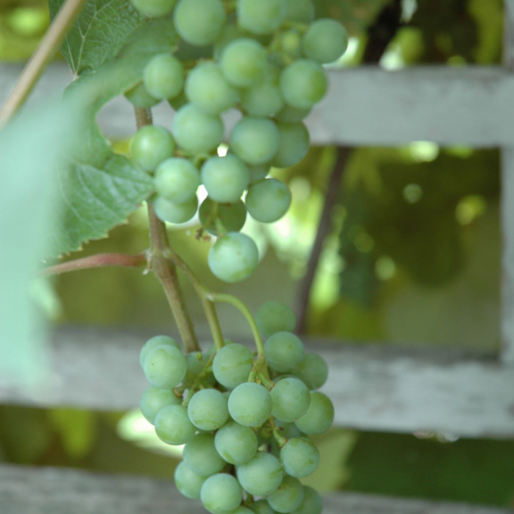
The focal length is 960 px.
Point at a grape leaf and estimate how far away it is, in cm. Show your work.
Location: (94, 160)
Edges: (76, 248), (152, 20)
Apparent size = sqrt((152 - 76)^2 + (248 - 20)^2) = 240 px
Physical size ≈ 6.8 cm
Distance = focal length * physical size / apparent size = 960 * 6.8 / 240 = 27.2 cm
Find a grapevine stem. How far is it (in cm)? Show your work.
Location: (96, 263)
Edges: (41, 270), (146, 257)
Apparent size = sqrt((146 - 41)^2 + (270 - 257)^2) = 106 px
Physical size ≈ 3.5 cm
Distance = focal length * physical size / apparent size = 960 * 3.5 / 106 = 31.7 cm
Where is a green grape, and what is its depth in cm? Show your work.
Location: (210, 89)
Edges: (191, 70), (229, 108)
Apparent size = sqrt((229 - 191)^2 + (108 - 70)^2) = 54 px
Physical size ≈ 1.4 cm
Distance = focal length * physical size / apparent size = 960 * 1.4 / 54 = 24.9 cm
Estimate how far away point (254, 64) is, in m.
0.249
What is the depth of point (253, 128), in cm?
26.6
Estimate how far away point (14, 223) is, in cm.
20.4
